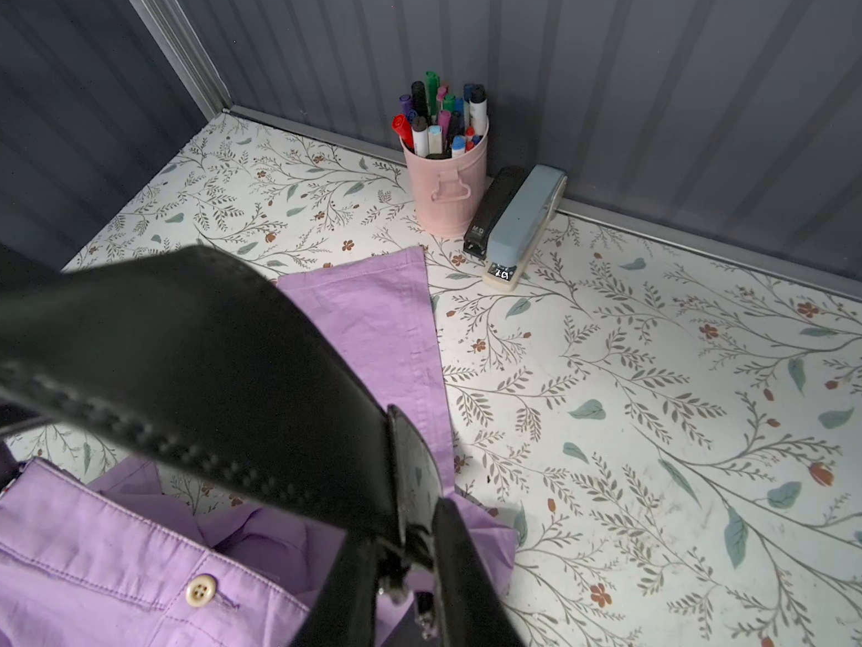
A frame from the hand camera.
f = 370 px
Gripper-to-lilac cloth at x=78, y=562 alignment offset, please. (in cm) No need to be exact. Don't use digits.
left: eighteen centimetres, down: twelve centimetres
In the approach direction, what's the distance between the fingertips and the lilac cloth at x=78, y=562, in cm? No need to be exact. Don't use digits.
six centimetres
